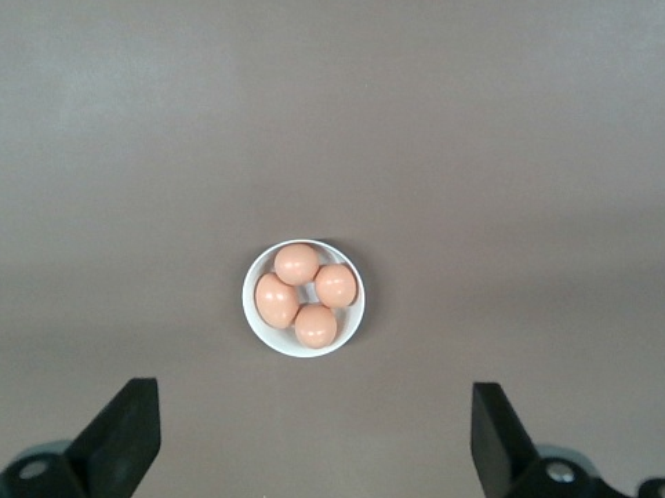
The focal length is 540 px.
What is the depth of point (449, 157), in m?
0.540
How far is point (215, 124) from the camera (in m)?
0.542
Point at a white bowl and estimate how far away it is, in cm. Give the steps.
Location: (283, 341)
Endpoints: (243, 298), (364, 298)
Span in pixels = 364 - 243 = 121 px
Actual span ~ 12.1 cm
Distance = focal length * actual span / span in pixels = 540 * 12.1 / 121 = 54.0 cm
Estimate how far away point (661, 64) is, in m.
0.521
